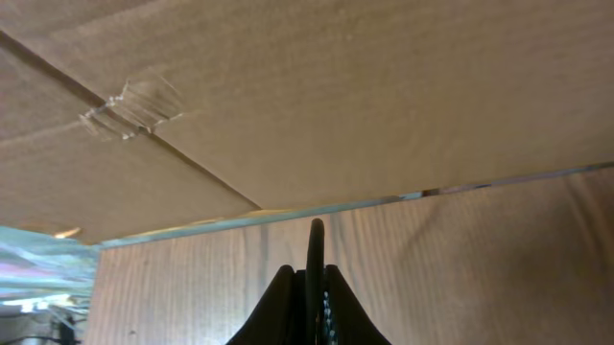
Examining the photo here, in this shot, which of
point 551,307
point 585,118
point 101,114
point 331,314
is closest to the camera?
point 331,314

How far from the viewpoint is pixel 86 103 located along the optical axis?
0.460 ft

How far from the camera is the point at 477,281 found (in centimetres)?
23.5

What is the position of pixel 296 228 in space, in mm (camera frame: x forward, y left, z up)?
(289, 11, -51)

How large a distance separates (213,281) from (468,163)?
0.795 ft

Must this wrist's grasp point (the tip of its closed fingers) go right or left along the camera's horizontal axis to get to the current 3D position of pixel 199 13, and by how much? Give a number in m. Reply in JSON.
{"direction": "left", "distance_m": 0.036}

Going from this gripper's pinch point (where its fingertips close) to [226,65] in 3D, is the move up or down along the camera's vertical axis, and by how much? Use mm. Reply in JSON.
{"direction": "up", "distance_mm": 77}

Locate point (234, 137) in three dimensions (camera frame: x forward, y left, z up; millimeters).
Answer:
(174, 42, 20)

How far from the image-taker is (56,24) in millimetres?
105

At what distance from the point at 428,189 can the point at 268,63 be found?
192 mm

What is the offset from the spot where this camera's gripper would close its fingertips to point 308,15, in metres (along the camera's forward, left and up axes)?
(0.013, -0.001, 0.089)

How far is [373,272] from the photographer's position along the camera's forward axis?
0.257 meters

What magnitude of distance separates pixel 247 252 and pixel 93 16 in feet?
0.752

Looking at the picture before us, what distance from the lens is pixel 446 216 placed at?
0.259 metres

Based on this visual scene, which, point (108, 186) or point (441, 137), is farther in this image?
point (108, 186)

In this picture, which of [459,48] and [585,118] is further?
[585,118]

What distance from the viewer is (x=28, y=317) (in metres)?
1.188

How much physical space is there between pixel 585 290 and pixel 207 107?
27.5 cm

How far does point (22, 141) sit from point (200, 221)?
16.5 cm

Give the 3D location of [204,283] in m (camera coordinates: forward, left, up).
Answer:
(0.293, 0.098, -0.104)

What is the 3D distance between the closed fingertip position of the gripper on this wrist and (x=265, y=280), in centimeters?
19.8

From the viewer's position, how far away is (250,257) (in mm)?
291

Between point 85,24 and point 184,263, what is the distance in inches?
9.85

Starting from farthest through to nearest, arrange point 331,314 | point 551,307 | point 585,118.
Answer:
point 551,307 > point 585,118 > point 331,314

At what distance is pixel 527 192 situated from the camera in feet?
0.818

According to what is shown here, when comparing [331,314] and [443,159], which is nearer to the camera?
[331,314]

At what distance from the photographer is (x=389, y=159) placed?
0.211 metres
